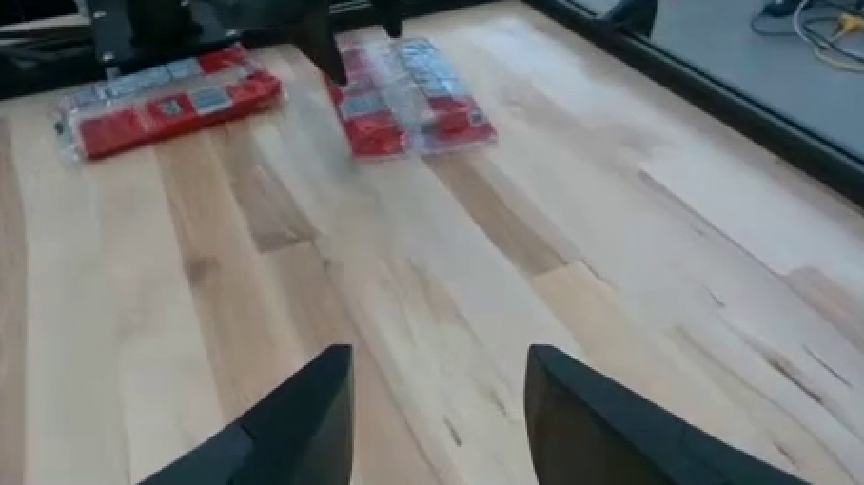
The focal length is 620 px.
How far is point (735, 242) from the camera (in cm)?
36.7
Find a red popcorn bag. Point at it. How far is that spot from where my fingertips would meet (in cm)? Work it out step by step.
Where the fingertips would meet: at (442, 374), depth ≈ 10.9 cm
Red popcorn bag: at (191, 94), depth ≈ 49.6 cm
Ahead = object depth − fingertip depth = 49.6 − 10.9 = 38.7 cm
Right of the fingertips ≈ -16.5 cm
Down from the fingertips ≈ -16.0 cm
Straight-line distance = √(ahead² + right² + down²) = √(38.7² + (-16.5)² + (-16.0)²) = 45.0 cm
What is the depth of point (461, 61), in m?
0.552
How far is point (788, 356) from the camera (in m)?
0.304
